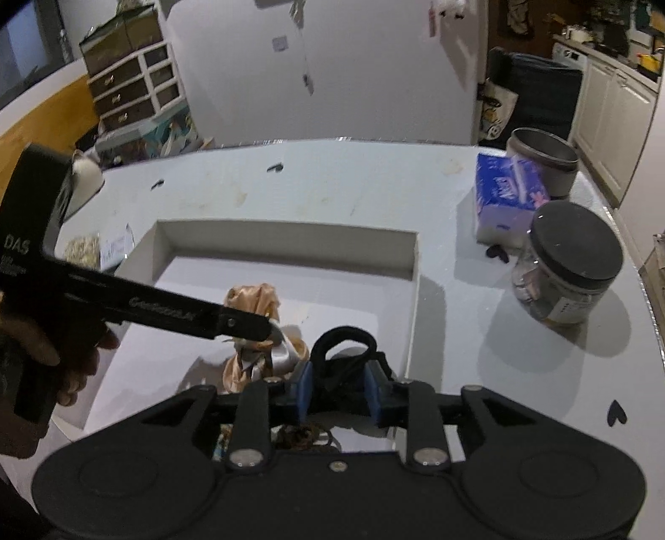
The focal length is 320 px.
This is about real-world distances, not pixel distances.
d(point [138, 446], point [122, 300]): 3.5 inches
point [223, 236] z distance from camera: 13.4 inches
how much farther point [391, 186] is than point [496, 191]: 4.6 inches
camera range to point [138, 446]: 2.1 inches
direct distance point [186, 114]–point [223, 236]: 44.7 inches
